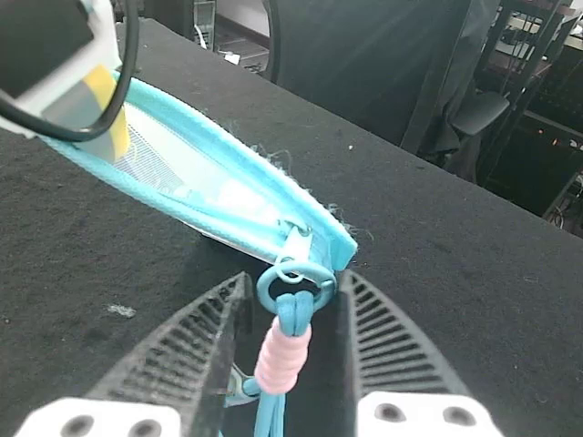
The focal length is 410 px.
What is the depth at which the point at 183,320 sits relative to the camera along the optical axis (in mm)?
105

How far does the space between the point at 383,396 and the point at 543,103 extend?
137.3 cm

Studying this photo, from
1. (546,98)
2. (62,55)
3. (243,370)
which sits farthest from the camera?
(546,98)

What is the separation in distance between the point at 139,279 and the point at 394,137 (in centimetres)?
55.3

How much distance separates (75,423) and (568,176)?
146.1cm

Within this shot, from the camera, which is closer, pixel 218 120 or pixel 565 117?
pixel 218 120

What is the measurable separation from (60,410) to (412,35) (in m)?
0.663

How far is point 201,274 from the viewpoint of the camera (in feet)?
0.966

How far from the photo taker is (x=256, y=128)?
45.4 centimetres

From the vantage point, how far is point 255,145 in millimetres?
432

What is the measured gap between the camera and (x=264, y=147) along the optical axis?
1.415ft

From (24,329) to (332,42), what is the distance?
60.3cm

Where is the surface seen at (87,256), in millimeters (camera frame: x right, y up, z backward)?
(-139, -31, -292)

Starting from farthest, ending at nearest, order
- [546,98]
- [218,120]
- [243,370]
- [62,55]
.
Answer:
1. [546,98]
2. [218,120]
3. [243,370]
4. [62,55]

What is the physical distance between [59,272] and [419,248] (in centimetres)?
27.5

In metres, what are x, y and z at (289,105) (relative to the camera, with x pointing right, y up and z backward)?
(0.003, 0.130, -0.500)

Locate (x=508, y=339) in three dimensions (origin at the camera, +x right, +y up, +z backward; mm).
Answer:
(160, -91, -298)

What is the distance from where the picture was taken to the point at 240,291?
0.394 ft

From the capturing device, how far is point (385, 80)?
26.60 inches

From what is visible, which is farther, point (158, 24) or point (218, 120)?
point (158, 24)

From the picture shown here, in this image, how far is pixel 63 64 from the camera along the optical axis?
125mm

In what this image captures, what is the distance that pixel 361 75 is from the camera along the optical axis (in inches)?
27.09
